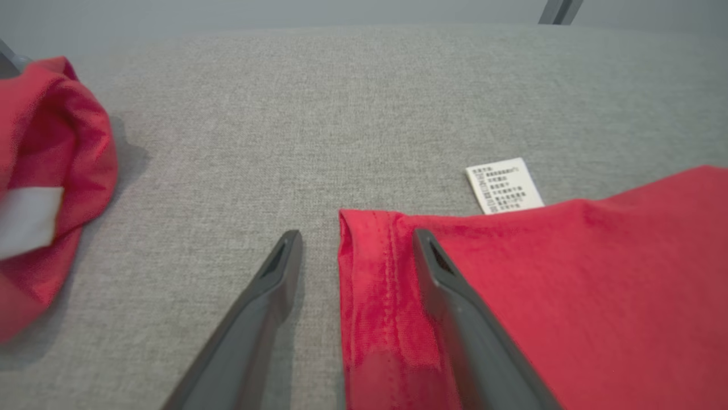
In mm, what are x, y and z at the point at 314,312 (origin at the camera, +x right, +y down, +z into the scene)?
(-17, 33, 95)

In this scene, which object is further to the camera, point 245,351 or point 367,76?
point 367,76

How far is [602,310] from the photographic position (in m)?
0.090

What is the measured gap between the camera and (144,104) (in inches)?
6.45

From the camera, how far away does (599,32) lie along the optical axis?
210mm

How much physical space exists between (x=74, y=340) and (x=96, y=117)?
8.6cm

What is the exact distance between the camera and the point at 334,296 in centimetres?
9.8

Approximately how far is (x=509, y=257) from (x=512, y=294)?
1.4cm

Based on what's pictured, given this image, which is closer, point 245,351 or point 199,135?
point 245,351

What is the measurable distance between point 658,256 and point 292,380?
138mm

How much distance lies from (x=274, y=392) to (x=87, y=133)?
0.126 meters

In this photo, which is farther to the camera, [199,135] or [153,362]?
[199,135]

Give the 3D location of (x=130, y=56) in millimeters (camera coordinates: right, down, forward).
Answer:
(-182, -125, 207)

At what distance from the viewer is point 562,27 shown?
0.214 metres

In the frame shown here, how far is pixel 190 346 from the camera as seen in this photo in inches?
3.56

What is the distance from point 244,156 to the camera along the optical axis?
135mm

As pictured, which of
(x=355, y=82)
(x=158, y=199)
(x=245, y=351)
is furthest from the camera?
(x=355, y=82)

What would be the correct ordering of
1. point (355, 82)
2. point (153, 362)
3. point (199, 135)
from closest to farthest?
point (153, 362) → point (199, 135) → point (355, 82)

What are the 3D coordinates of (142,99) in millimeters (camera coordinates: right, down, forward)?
(-138, -73, 167)

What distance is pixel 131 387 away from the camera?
85 mm

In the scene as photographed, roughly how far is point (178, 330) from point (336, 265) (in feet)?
0.191

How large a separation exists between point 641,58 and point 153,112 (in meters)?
0.328

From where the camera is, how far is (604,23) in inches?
18.59
